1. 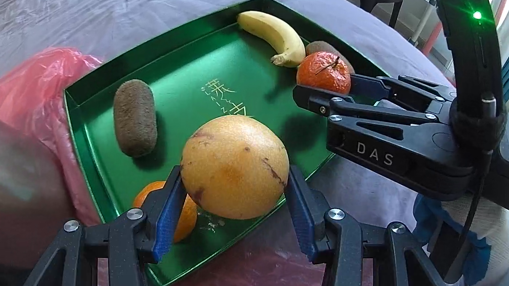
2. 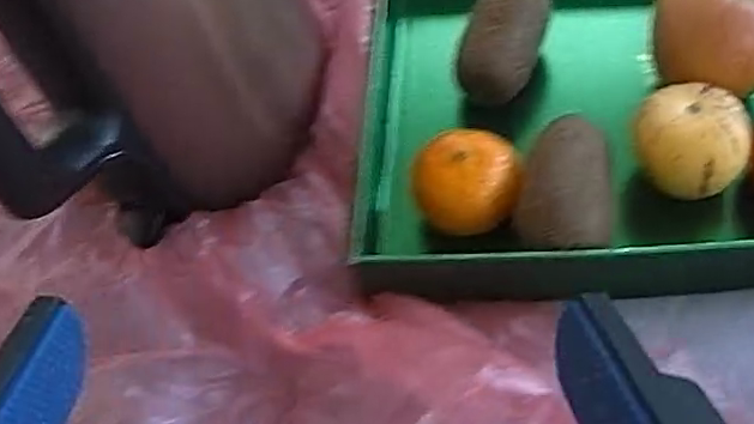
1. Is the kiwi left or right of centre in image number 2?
Right
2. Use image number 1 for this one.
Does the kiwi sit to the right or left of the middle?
Left
